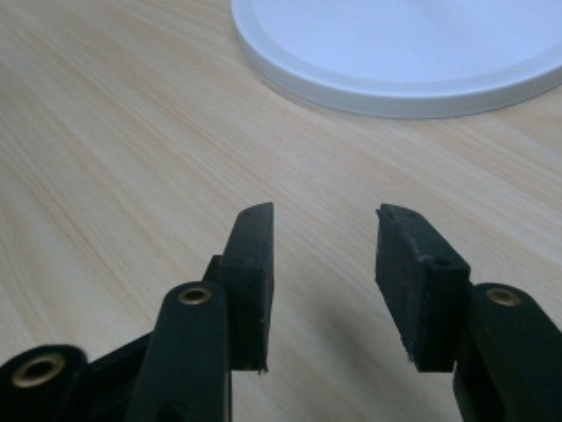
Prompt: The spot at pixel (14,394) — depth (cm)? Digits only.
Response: 5.4

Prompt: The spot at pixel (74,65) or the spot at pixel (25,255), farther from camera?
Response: spot at pixel (74,65)

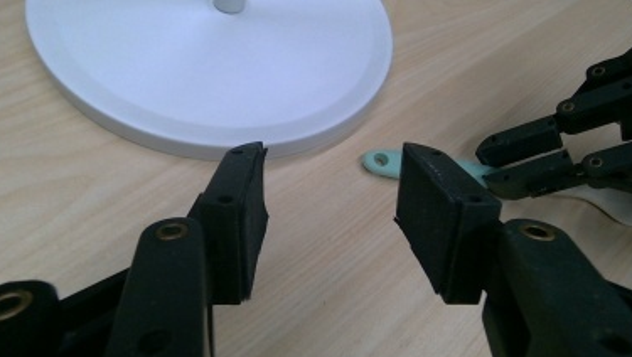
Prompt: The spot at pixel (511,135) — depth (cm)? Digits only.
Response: 19.4

